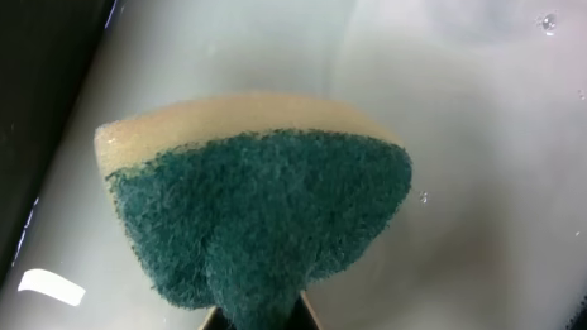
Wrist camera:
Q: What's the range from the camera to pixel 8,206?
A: It's 10 centimeters away.
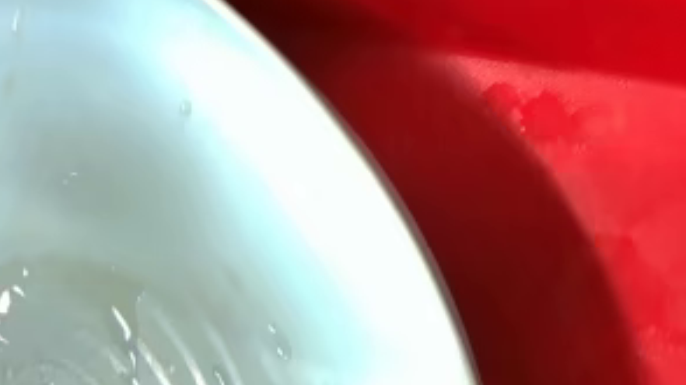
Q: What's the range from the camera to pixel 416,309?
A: It's 10 centimeters away.
